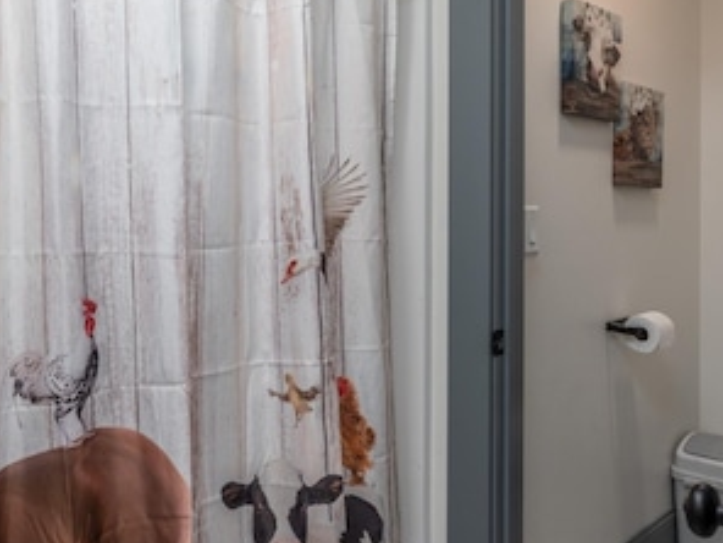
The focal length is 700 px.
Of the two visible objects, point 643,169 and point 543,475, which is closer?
point 543,475

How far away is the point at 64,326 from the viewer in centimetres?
118

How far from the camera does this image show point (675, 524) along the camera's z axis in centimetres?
291

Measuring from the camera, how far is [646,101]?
2.59 meters

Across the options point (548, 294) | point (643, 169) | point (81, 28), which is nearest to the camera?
point (81, 28)

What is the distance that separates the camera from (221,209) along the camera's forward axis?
4.63 feet

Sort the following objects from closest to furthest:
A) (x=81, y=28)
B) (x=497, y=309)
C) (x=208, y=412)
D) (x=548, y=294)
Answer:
(x=81, y=28) < (x=208, y=412) < (x=497, y=309) < (x=548, y=294)

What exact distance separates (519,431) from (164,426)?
2.99 ft

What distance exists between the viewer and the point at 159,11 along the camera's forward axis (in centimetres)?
124

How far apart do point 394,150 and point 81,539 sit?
116 cm

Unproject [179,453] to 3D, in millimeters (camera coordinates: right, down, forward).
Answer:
(-349, 340, 1313)

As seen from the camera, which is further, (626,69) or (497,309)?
(626,69)

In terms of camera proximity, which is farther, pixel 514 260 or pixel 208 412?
pixel 514 260

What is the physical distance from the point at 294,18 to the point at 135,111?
46cm

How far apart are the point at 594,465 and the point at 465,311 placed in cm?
98

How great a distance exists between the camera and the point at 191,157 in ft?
4.41

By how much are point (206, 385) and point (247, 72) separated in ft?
2.22

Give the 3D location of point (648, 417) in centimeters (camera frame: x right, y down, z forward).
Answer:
(100, 51, 275)

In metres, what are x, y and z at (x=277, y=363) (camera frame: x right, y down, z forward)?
(-0.19, 0.20, 1.54)

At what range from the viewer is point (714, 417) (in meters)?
3.12

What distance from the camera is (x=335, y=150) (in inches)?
65.2

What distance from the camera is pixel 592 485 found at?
242 cm

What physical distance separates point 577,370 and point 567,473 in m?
0.31
